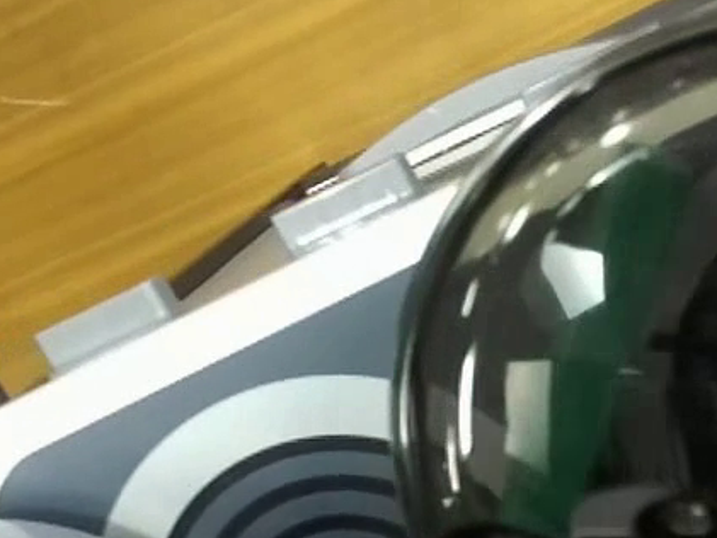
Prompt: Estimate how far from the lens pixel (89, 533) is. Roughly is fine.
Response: 30 centimetres

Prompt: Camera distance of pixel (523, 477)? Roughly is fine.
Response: 18 centimetres

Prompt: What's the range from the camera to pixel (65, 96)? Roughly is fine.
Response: 84 centimetres

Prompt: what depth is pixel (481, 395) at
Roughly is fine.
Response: 18 centimetres

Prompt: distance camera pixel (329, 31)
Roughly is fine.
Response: 80 centimetres

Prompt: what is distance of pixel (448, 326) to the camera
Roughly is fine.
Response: 18 centimetres

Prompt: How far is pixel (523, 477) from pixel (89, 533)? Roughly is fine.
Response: 15 centimetres

